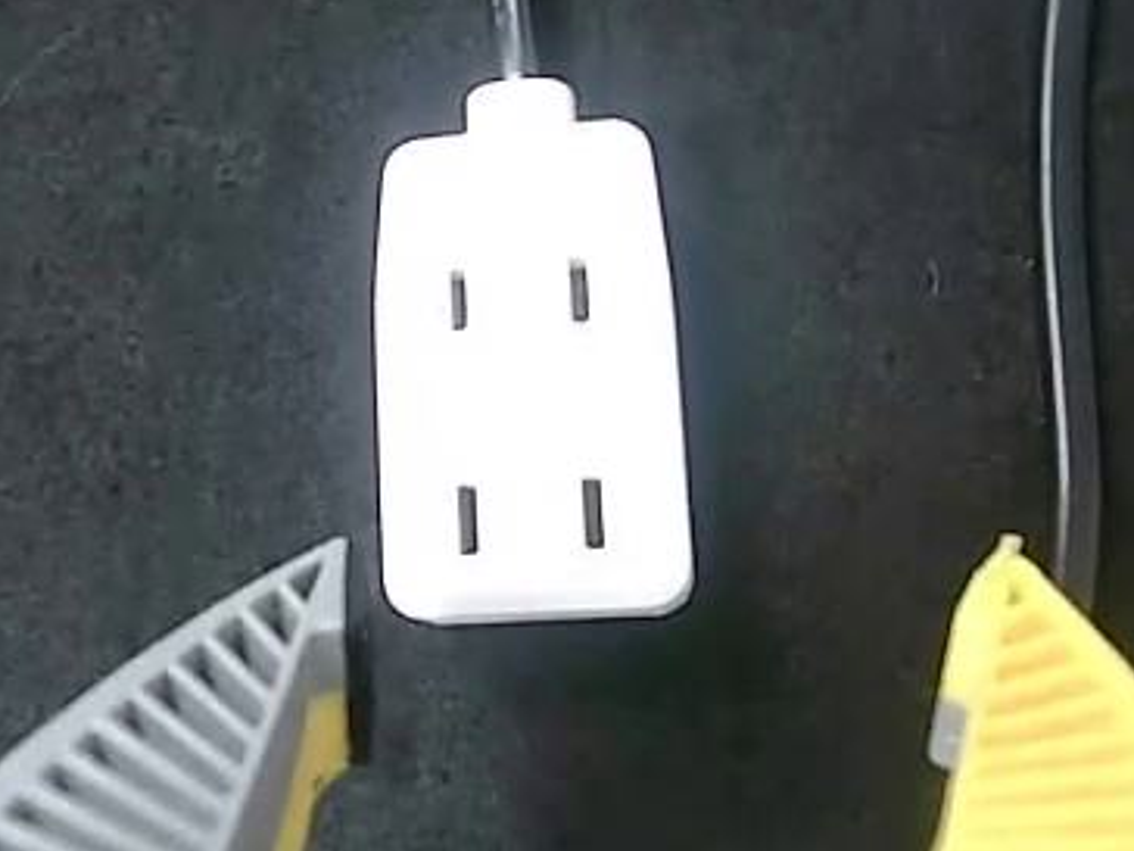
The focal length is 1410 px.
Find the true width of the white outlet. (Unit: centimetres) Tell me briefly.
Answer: Around 2.8 cm, I'd say.
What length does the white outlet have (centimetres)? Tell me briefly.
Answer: 5.6 cm or so.
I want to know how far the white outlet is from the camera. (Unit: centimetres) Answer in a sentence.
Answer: It's 13.3 cm away.
